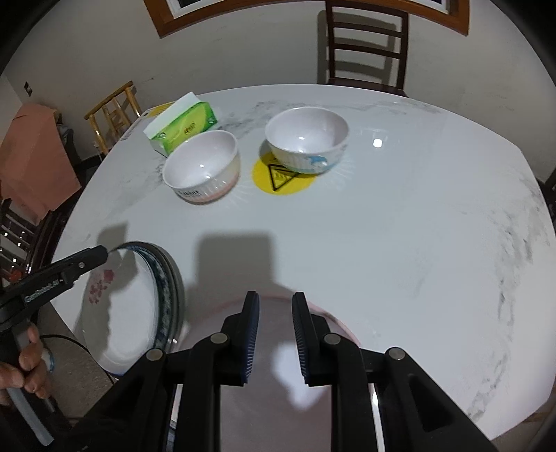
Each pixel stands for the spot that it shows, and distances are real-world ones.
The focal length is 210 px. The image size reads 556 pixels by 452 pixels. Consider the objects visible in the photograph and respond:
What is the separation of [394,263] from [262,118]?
358 millimetres

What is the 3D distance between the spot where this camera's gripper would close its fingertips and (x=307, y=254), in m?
0.121

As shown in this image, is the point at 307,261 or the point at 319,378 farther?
the point at 307,261

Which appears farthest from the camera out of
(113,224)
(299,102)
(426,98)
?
(426,98)

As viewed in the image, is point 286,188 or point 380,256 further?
point 286,188

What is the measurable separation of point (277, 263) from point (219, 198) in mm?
135

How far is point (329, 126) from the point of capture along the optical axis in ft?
0.918

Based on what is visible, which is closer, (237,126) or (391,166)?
(391,166)

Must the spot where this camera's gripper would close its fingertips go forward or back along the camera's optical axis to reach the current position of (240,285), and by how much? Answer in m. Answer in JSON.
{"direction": "forward", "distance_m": 0.110}

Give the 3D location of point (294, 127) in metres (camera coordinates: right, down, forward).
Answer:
(0.031, -0.173, 0.293)

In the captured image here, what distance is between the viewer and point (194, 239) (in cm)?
27.8

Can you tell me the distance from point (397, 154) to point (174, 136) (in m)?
0.401

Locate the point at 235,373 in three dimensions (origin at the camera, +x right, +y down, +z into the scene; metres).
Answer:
(-0.014, 0.048, 0.065)

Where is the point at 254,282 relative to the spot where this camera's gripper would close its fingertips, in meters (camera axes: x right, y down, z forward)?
(-0.024, 0.011, 0.109)

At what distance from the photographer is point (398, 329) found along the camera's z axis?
186 millimetres

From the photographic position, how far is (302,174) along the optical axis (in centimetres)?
29.5

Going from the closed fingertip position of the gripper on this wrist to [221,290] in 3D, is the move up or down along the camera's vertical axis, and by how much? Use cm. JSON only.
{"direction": "down", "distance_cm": 2.2}

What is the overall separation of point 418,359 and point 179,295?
0.924 ft

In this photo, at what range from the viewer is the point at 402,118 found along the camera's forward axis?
0.330 meters

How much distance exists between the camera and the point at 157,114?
521 mm

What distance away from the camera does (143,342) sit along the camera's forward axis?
0.207 m

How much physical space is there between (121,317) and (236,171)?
263mm

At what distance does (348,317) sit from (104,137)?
7.168 ft

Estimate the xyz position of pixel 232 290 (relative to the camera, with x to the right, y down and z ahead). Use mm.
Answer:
(-48, 57, 238)

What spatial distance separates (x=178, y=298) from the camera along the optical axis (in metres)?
0.221

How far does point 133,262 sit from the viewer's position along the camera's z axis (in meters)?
0.242

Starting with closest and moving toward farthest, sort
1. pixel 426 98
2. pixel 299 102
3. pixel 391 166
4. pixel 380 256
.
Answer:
pixel 380 256 → pixel 391 166 → pixel 299 102 → pixel 426 98
